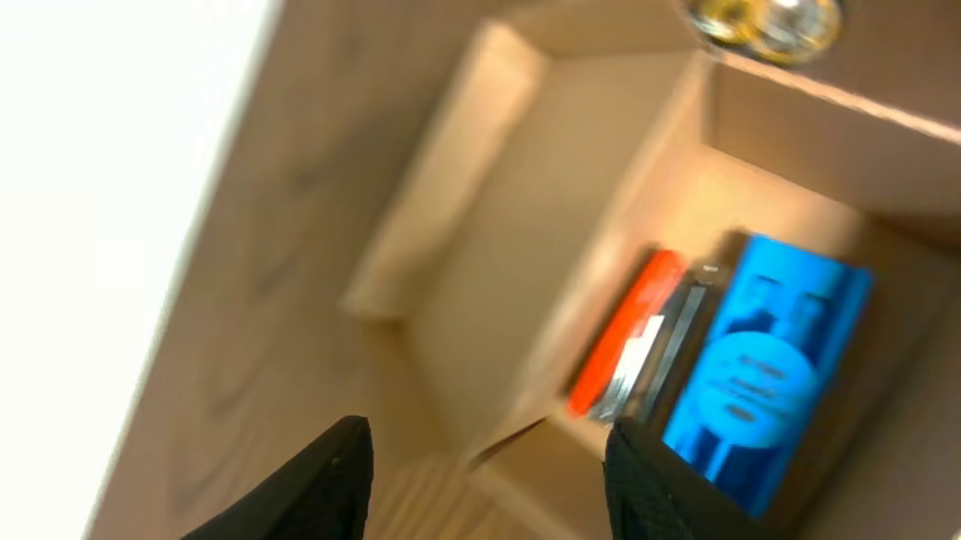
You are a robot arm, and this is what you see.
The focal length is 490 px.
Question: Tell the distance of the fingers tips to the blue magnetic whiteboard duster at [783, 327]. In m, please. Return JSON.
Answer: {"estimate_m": 0.200}

